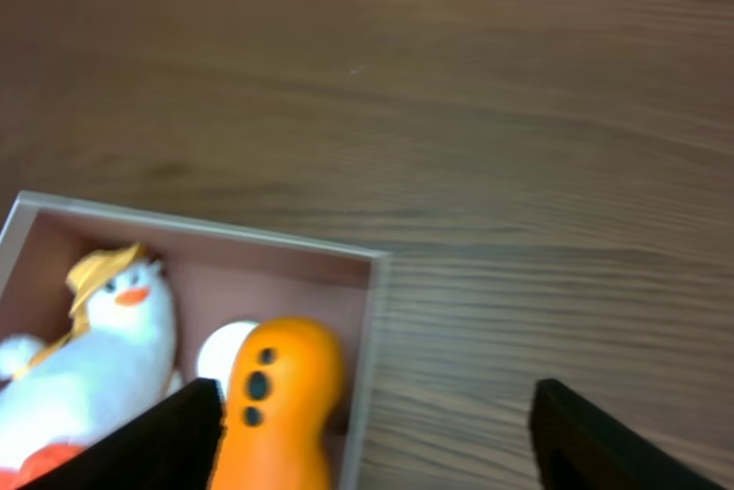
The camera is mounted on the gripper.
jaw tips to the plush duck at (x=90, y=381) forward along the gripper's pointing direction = 0.10 m.
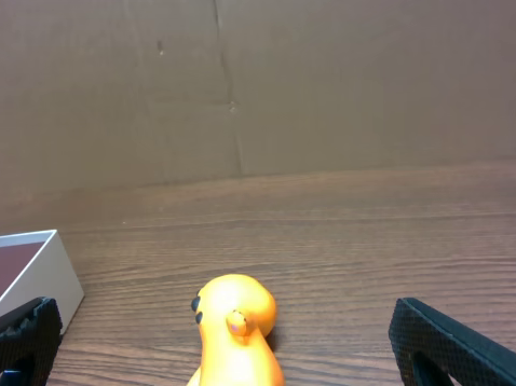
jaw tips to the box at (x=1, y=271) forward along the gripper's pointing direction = 0.25 m.
